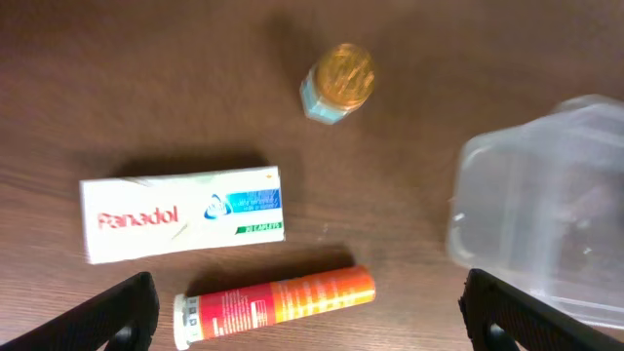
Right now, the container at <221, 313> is 0.14 meters from the gripper tips.
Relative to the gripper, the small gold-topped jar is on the right.
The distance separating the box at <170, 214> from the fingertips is 0.14 meters.
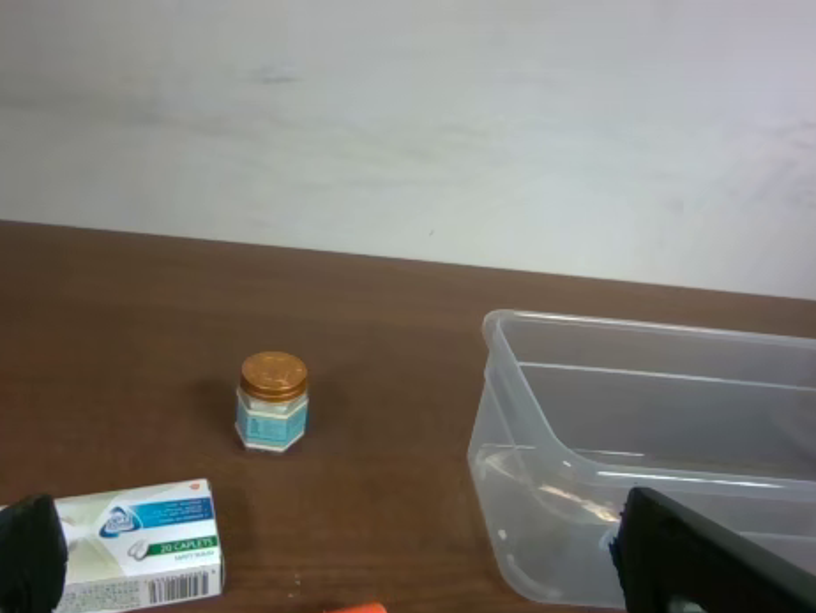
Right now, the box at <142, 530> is 0.20 meters from the gripper tips.
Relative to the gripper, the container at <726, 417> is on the right.
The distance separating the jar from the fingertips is 0.24 meters.
